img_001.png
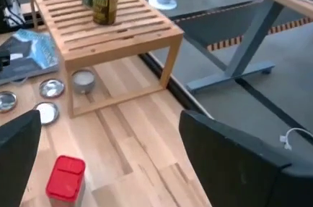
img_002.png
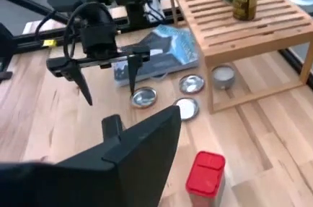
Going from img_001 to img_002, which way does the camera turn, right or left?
left
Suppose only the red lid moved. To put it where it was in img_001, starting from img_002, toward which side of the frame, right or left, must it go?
left
